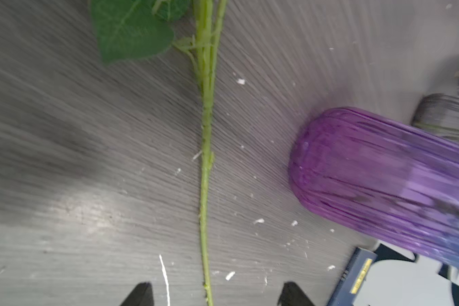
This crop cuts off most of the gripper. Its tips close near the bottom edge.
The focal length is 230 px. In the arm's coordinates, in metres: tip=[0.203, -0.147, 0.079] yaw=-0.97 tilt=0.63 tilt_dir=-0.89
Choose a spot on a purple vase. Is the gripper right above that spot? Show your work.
Purple vase: pixel (438, 198)
Spot straight below the gripper: (144, 210)
Gap right in the image ≈ 0.167 m
Gap up in the image ≈ 0.002 m
Image right, in the arm's axes = (cos(yaw), sin(yaw)) = (cos(-0.97), sin(-0.97)) = (0.565, -0.825)
Image up, in the arm's axes = (-sin(yaw), cos(yaw)) = (0.825, 0.565)
Move = gap right × image right + gap up × image up = 0.167 × (0.565, -0.825) + 0.002 × (0.825, 0.565) = (0.096, -0.137) m
Target = tip + move = (0.203, -0.147) + (0.096, -0.137) = (0.299, -0.284) m
Length of the move = √(0.096² + (-0.137)²) = 0.167 m
Lined up (within 0.02 m)? 0.167 ≥ 0.02, so no
